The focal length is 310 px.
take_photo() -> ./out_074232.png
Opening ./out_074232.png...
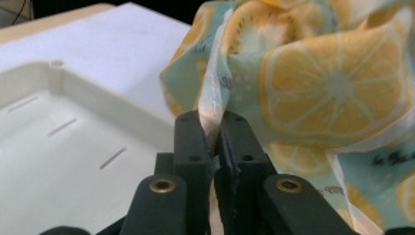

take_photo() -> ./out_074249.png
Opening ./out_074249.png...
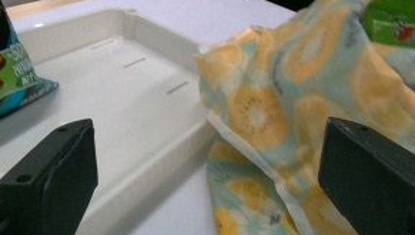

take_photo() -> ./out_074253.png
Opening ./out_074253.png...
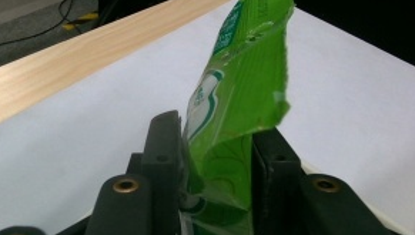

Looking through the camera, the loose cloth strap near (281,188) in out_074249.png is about 0.190 m away.
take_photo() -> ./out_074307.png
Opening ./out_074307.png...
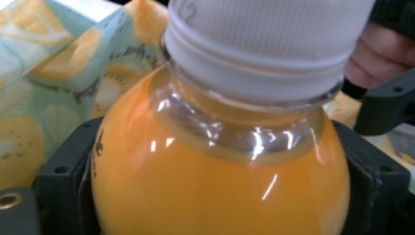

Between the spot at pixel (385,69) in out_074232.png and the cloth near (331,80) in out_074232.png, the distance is 0.021 m.
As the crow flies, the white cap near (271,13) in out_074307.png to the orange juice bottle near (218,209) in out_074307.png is 0.036 m.
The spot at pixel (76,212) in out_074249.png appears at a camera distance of 0.080 m.
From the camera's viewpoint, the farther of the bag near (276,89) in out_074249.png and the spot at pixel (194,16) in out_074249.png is the spot at pixel (194,16) in out_074249.png.
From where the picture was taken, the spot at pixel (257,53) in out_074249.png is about 0.223 m away.
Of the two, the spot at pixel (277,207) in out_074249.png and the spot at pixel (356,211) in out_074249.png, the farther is the spot at pixel (277,207) in out_074249.png.
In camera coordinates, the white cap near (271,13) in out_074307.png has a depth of 0.047 m.
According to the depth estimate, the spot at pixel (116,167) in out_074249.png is 0.233 m from the camera.
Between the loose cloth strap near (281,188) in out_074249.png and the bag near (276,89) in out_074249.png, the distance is 0.061 m.
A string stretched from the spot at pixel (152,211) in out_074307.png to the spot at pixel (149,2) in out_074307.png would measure 0.111 m.
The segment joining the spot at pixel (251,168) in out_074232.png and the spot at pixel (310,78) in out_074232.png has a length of 0.057 m.
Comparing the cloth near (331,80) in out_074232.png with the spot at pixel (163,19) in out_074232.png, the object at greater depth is the spot at pixel (163,19) in out_074232.png.
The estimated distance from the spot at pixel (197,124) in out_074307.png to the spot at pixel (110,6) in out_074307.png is 0.403 m.
